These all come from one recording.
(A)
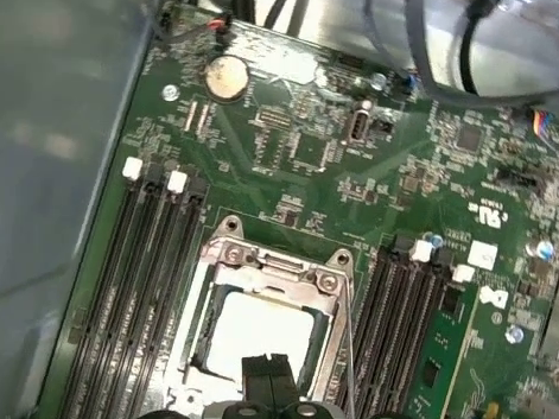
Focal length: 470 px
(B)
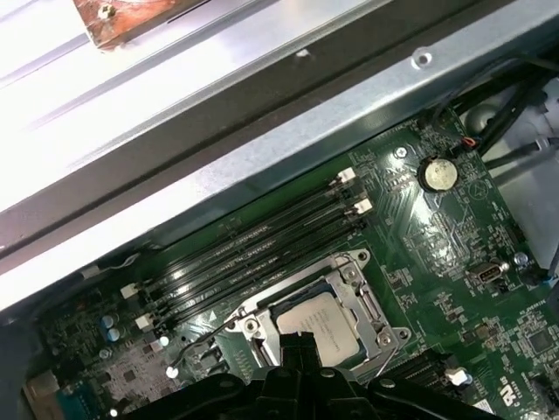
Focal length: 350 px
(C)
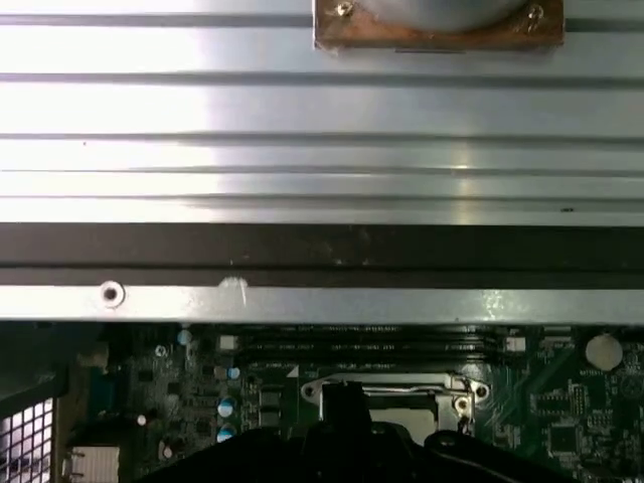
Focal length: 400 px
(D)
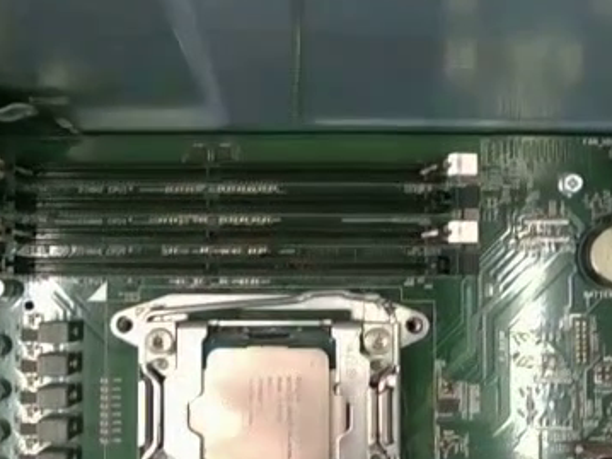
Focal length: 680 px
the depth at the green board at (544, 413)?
21.9 cm

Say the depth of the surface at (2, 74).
17.8 cm

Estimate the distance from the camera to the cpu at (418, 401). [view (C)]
21.2 cm

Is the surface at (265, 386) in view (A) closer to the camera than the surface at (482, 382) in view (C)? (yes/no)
yes

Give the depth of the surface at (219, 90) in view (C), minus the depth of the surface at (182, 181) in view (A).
5.1 cm

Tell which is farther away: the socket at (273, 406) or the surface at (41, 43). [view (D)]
the socket at (273, 406)

